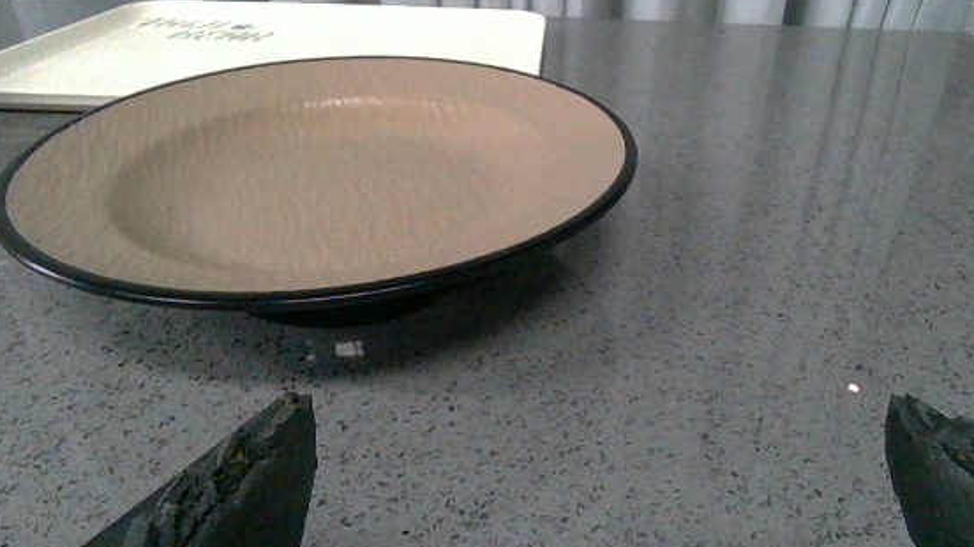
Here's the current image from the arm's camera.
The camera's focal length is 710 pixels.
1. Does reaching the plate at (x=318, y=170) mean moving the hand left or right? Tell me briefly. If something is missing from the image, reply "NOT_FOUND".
Looks like left.
